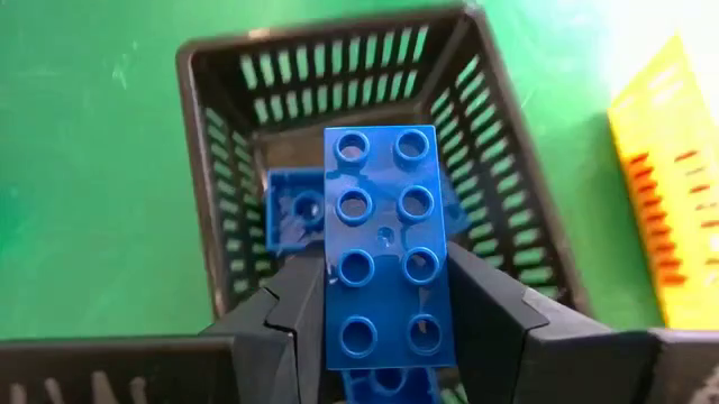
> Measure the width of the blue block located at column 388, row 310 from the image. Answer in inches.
1.2 inches.
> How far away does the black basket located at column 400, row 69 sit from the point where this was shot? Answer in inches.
6.1 inches.
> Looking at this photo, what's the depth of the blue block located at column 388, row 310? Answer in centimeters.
9.0 centimeters.
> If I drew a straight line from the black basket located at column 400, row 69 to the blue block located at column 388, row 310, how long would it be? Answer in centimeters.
10.5 centimeters.
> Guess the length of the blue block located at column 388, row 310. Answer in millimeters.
62 millimeters.
